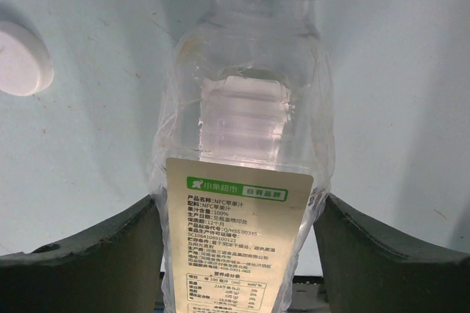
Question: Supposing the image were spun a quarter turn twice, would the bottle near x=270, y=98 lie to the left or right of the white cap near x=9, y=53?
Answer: left

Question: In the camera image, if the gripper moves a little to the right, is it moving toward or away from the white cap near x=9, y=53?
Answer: away from

